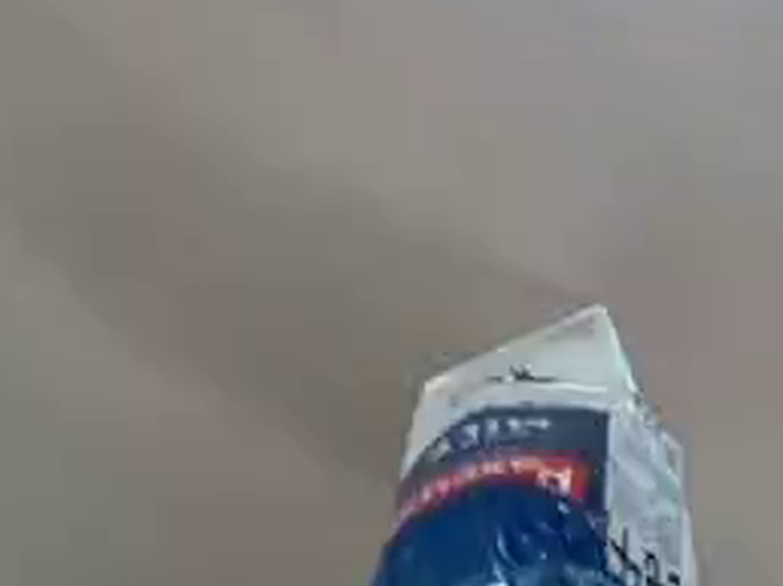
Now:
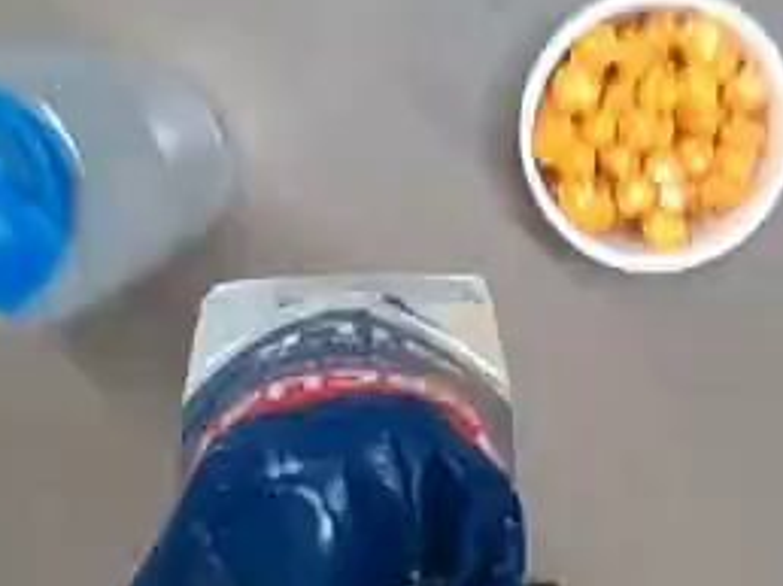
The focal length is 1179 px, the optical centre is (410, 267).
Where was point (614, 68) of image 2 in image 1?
out of view
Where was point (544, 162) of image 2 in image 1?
out of view
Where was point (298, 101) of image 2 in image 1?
out of view
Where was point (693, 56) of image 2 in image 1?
out of view
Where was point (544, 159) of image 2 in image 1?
out of view
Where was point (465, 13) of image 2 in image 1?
out of view
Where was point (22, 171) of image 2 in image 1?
out of view
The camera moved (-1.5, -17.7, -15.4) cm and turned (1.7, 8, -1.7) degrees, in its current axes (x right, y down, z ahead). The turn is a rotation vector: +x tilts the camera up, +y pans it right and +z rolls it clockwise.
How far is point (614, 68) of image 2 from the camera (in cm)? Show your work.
Match in image 1: out of view, so can't triangulate
Estimated depth ≈ 49.5 cm
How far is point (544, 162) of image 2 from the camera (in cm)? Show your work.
Match in image 1: out of view, so can't triangulate
Estimated depth ≈ 50.4 cm
